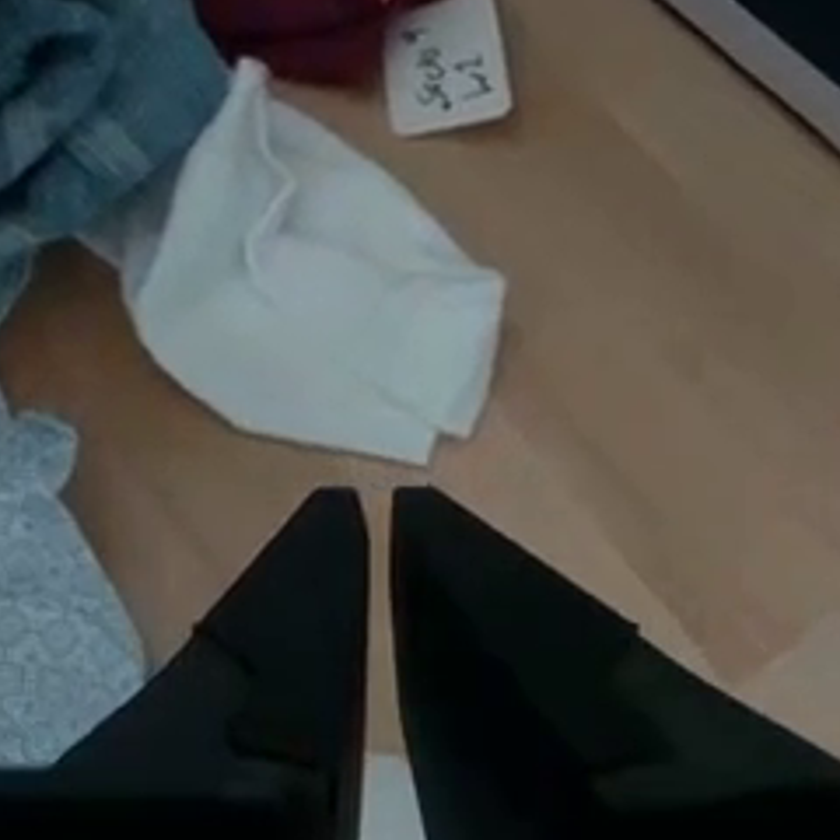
I'd like to know the width of the paper label. Report lengths in millimetres. No need to be exact.
Approximately 36 millimetres
What's the actual width across the small white cloth in millimetres? No need to be exact.
Approximately 95 millimetres
What's the depth of the paper label in this frame in millimetres? No need to be exact.
Approximately 345 millimetres
Could you estimate how far the small white cloth is from the camera in millimetres? No need to be exact.
Approximately 298 millimetres
